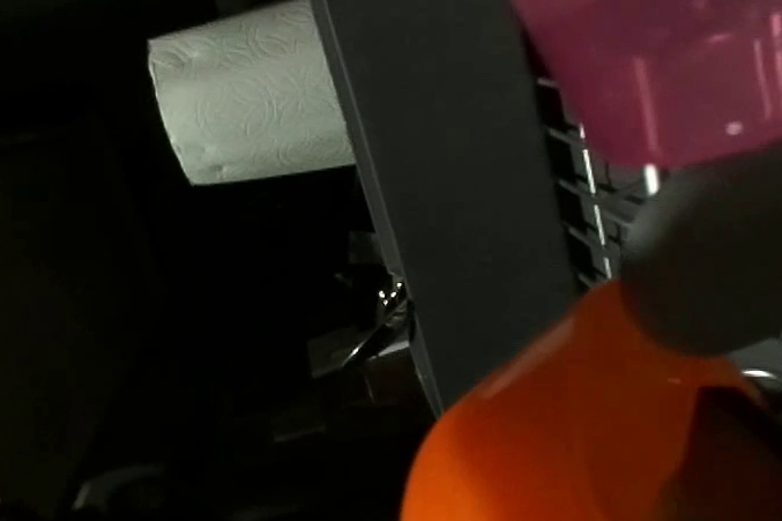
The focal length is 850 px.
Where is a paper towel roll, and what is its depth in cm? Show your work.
Location: (239, 72)
Endpoints: (224, 18), (269, 176)
Span in the image = √((269 − 224)² + (176 − 18)²) = 164 px
Physical span ≈ 13.1 cm
Distance from the camera = focal length × physical span / span in the image = 850 × 13.1 / 164 = 67.9 cm
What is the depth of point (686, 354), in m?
0.17
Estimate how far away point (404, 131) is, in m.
0.49
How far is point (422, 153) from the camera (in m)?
0.49
